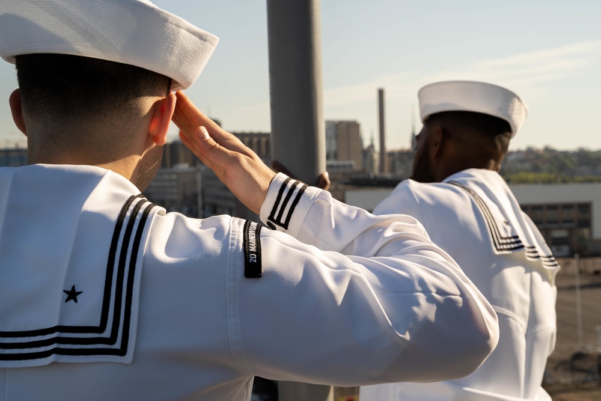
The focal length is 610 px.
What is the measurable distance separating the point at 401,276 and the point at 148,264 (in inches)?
21.6

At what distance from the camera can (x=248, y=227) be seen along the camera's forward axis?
1.37 m

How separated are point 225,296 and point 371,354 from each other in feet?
1.09

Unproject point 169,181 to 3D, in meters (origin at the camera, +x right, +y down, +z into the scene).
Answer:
(-10.92, -1.61, 50.66)

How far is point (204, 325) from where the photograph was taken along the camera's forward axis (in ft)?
4.01

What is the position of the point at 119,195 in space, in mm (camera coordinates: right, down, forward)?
(-399, -11, 1338)

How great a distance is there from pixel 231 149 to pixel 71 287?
775mm

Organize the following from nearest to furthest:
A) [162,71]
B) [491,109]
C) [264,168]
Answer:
1. [162,71]
2. [264,168]
3. [491,109]

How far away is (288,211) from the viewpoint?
6.17ft

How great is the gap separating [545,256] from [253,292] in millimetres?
2122

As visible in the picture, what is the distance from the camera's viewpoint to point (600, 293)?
51188mm

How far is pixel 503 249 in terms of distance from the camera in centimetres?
276

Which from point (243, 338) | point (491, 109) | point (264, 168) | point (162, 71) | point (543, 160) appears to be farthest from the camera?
point (543, 160)

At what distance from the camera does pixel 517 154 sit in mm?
79562

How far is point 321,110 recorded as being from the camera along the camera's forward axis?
2295 mm

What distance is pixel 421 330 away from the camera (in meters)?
1.31

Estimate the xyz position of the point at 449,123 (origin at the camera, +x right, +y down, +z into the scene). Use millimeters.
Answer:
(815, -421, 3320)

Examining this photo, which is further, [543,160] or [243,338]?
[543,160]

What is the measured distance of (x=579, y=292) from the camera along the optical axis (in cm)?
4966

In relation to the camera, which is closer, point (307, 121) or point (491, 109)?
point (307, 121)

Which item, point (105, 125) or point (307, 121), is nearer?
point (105, 125)

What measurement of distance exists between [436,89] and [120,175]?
237 cm

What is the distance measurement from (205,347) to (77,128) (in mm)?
574
